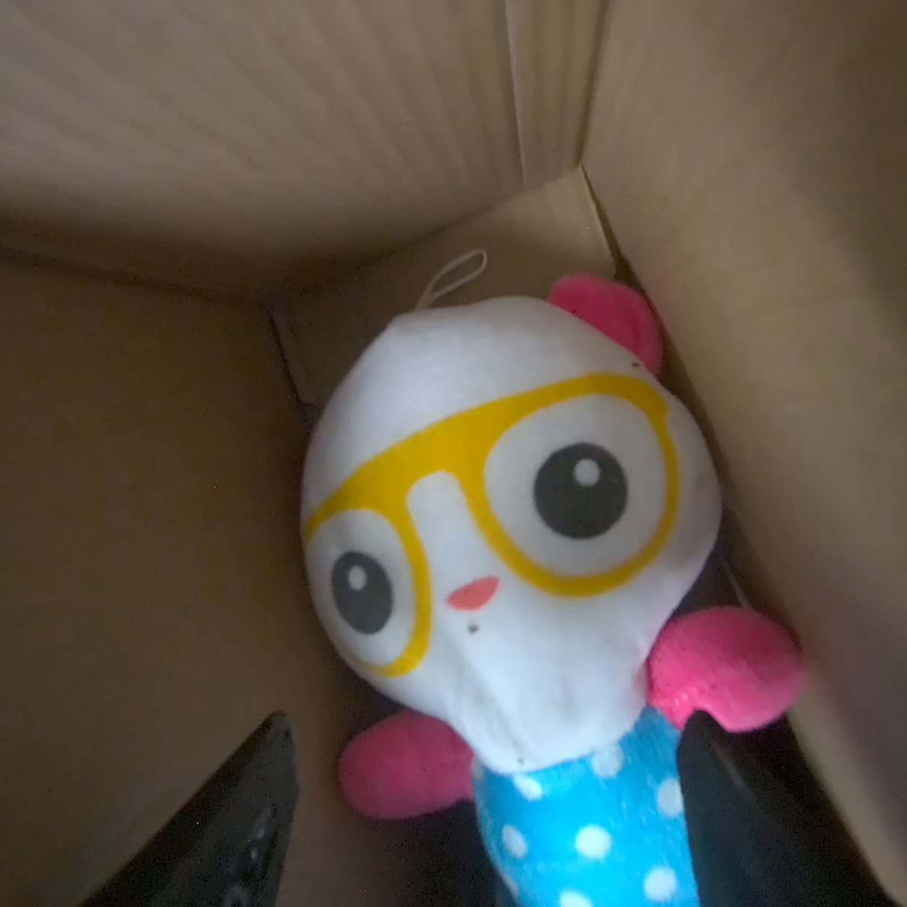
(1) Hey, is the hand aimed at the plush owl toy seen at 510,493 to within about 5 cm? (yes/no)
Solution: Yes.
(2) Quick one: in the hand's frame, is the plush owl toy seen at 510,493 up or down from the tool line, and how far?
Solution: It's 23 mm up.
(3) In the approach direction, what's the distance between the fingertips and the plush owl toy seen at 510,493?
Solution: About 42 mm along the axis.
